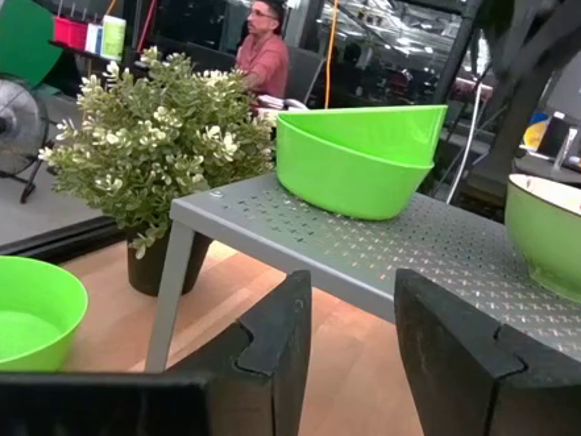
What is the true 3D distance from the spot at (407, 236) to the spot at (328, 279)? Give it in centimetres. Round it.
Roughly 9 cm in a straight line.
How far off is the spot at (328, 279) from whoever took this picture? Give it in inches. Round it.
Roughly 8 in.
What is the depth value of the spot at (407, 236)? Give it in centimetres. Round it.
It's about 28 cm away.
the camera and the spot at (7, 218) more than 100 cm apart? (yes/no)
yes
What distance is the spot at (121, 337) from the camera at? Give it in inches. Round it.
The camera is 14 in from the spot at (121, 337).
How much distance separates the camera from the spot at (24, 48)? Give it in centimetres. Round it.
Estimated at 355 cm.
